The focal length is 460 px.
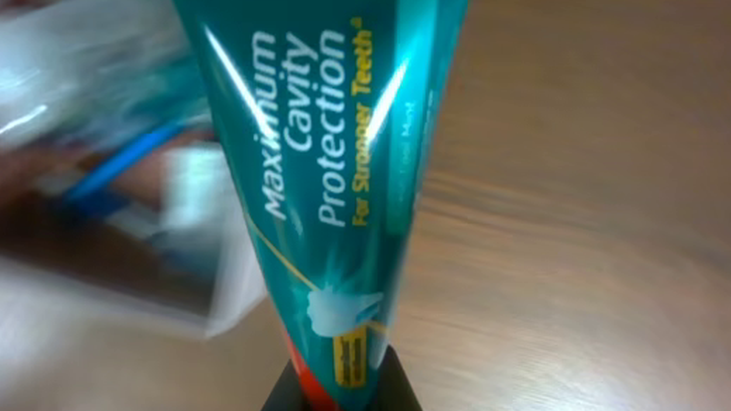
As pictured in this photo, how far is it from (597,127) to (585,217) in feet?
0.19

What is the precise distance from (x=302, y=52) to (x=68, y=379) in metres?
0.40

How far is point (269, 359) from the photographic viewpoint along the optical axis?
0.33 metres

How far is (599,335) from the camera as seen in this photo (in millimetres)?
312

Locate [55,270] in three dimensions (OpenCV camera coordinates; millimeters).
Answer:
(-188, 40, 261)

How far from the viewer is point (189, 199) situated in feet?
1.00

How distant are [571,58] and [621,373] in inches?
8.20

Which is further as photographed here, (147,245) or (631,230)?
(147,245)

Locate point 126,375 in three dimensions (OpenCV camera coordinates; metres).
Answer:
(-0.186, 0.132, 0.340)

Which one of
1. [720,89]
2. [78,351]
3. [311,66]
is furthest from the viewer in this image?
[78,351]

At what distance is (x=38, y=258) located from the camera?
278 millimetres

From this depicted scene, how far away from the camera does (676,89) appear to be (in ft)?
0.98

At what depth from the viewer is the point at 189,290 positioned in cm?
27.8

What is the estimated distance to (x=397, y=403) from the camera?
6.9 centimetres

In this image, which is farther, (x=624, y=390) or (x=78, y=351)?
(x=78, y=351)

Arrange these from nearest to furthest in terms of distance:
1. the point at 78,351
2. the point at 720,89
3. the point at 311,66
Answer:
1. the point at 311,66
2. the point at 720,89
3. the point at 78,351

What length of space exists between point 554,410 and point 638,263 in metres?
0.11

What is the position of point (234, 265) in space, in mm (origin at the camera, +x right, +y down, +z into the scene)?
(-69, 32, 237)

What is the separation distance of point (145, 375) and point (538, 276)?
29.7cm

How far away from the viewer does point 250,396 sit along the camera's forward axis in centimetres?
33.3

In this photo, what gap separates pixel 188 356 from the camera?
33.5 cm

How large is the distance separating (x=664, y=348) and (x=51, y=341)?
17.49 inches

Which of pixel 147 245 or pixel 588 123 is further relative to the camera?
pixel 147 245
